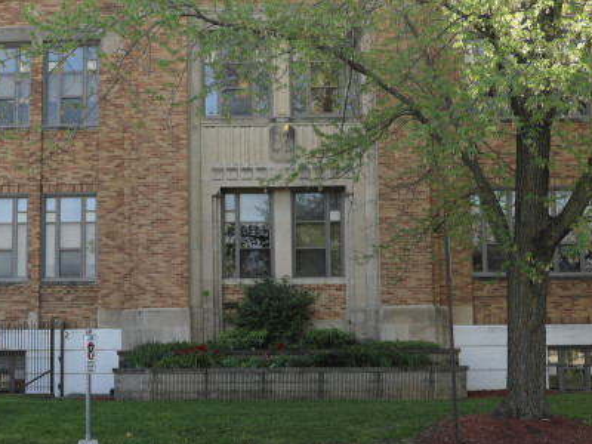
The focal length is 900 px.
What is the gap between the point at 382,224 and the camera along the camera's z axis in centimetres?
2066

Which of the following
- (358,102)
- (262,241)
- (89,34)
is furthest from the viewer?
(262,241)

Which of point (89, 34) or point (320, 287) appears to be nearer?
point (89, 34)

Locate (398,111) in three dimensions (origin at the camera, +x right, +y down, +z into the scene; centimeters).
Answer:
(143, -155, 1288)

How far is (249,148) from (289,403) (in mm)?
7082

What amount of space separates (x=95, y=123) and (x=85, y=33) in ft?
32.0

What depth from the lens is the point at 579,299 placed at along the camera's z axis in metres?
21.6

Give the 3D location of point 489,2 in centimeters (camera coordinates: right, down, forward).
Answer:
(239, -274, 1150)

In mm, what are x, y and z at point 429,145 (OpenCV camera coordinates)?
(1850, -1063, 12793)

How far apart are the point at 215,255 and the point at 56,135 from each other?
4.87 m

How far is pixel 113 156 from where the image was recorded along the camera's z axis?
2116 centimetres

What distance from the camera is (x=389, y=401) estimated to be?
16272 mm

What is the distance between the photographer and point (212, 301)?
20.5 m

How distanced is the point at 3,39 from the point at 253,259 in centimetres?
814

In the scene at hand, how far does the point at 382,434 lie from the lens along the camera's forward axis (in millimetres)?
12392

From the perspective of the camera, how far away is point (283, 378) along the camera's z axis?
17327mm

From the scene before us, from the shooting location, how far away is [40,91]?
21.4 metres

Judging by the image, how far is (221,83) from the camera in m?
13.2

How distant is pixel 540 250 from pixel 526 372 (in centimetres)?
171

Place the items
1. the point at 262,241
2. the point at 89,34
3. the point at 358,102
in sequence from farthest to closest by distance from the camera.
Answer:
the point at 262,241 > the point at 358,102 > the point at 89,34

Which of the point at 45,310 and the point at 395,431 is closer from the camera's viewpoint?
the point at 395,431

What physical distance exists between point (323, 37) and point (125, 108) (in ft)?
32.5

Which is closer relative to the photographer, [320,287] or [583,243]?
[583,243]
